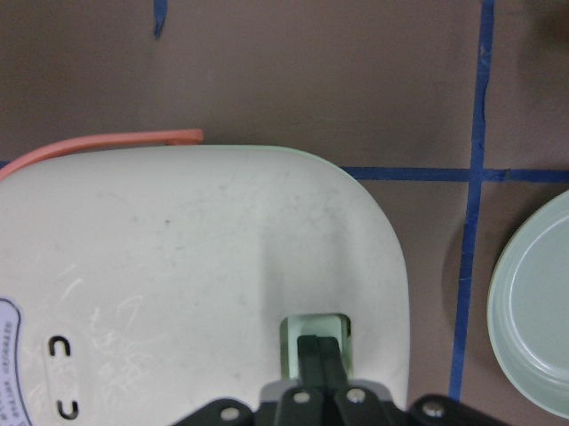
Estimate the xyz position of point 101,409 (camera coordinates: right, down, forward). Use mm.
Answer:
(-71, 75, 154)

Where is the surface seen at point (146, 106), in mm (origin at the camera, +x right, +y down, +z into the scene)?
(-112, -81, 320)

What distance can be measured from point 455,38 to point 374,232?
8.97 inches

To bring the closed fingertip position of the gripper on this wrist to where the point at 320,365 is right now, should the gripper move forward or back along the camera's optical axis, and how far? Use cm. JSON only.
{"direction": "back", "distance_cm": 2.5}

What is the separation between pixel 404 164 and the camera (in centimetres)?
32.4

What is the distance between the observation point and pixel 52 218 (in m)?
0.15

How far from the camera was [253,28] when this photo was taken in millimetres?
310

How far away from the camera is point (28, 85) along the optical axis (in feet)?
1.05

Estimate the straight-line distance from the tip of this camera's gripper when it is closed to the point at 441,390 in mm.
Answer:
247

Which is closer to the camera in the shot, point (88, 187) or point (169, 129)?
point (88, 187)

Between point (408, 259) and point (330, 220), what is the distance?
209 millimetres

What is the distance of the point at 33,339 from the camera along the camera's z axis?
5.96 inches

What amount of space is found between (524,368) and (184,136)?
323mm

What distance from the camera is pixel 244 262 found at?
0.477 feet

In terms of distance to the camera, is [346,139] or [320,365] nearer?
[320,365]

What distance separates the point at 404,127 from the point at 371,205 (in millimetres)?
182

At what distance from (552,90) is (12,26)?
0.42m

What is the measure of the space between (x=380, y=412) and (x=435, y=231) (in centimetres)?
24.6

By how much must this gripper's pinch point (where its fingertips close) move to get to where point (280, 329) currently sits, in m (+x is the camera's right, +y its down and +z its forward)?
(-0.014, -0.017, -0.011)

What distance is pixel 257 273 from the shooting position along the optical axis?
14.6cm

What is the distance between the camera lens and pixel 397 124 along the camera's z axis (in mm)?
319

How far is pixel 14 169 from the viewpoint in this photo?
17.6 centimetres

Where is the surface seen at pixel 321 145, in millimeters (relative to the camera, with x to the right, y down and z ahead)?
(25, -51, 322)

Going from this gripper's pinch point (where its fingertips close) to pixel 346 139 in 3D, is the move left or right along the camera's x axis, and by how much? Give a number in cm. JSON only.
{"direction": "right", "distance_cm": 3.3}

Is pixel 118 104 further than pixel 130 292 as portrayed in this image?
Yes
